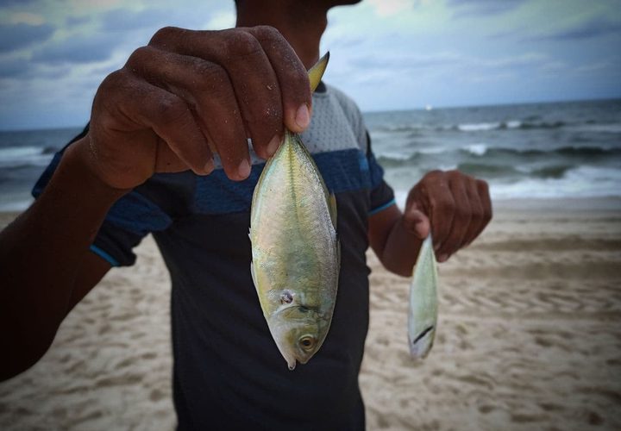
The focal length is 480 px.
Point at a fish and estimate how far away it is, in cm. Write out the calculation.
Position in the image: (296, 246)
Opposite edges: (293, 367), (309, 72)
Span in pixels = √((309 − 293)² + (367 − 72)²) = 295 px
Real span ≈ 14.5 cm
Distance = focal length × real span / span in pixels = 480 × 14.5 / 295 = 23.6 cm
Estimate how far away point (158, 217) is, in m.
0.34
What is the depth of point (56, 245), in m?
0.28
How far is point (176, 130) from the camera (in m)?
0.22
